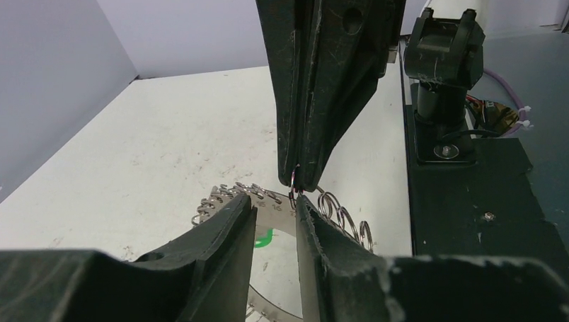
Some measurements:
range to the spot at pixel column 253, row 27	29 inches.
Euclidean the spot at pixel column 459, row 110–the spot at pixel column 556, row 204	6 inches.
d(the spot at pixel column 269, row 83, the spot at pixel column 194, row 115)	7 inches.
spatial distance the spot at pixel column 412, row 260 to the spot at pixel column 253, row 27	31 inches.
